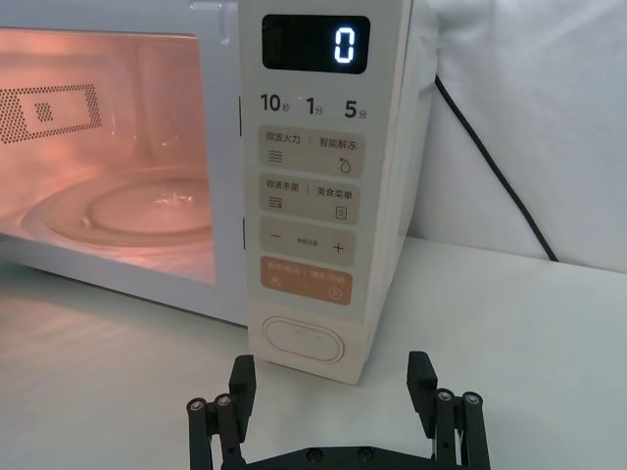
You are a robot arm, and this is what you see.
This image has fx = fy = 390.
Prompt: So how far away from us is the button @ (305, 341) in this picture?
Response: 25.8 cm

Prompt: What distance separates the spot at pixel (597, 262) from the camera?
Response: 45.7 cm

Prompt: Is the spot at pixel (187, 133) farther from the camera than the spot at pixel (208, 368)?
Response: yes

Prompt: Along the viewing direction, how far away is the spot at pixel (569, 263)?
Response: 46.9 cm

